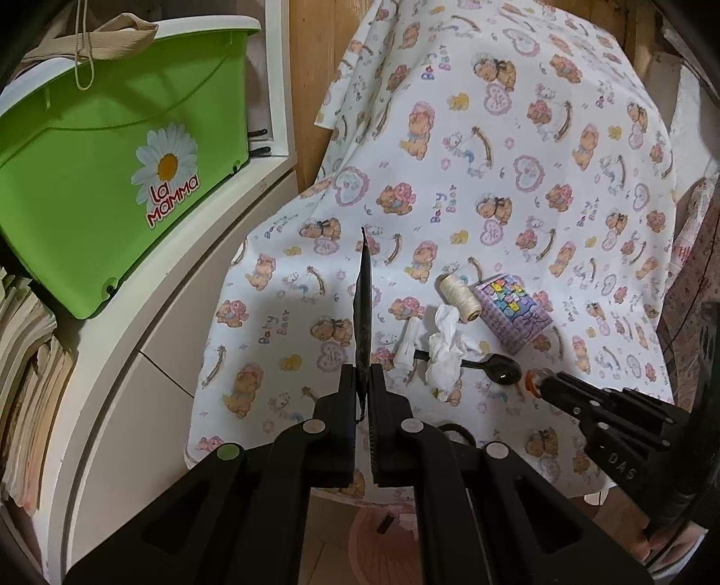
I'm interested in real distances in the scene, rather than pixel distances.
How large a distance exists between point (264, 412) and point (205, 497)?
0.481 feet

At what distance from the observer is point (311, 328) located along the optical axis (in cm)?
24.2

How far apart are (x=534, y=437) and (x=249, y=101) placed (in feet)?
2.041

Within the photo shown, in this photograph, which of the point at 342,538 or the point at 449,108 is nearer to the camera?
the point at 449,108

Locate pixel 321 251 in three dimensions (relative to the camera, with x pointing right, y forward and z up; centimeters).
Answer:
(-3.6, 26.9, 4.9)

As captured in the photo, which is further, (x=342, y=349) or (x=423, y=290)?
(x=423, y=290)

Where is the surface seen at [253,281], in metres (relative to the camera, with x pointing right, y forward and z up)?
(-0.108, 0.271, 0.020)

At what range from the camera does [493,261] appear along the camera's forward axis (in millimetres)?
264

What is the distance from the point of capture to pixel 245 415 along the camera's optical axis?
186 mm

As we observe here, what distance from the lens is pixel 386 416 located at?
0.084 m

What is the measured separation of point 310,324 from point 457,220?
16.7 centimetres

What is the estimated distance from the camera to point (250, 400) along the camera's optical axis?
195mm

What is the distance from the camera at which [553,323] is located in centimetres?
25.1

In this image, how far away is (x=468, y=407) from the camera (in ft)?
0.645

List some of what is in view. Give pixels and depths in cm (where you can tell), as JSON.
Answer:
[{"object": "glossy black plastic spoon", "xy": [500, 370], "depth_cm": 21.3}, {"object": "green plastic tub", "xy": [104, 180]}, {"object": "crumpled white tissue paper", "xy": [446, 351], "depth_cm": 21.1}]

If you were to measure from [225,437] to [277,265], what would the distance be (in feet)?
0.587

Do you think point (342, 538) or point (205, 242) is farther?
point (342, 538)

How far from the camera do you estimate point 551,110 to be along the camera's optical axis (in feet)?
0.491
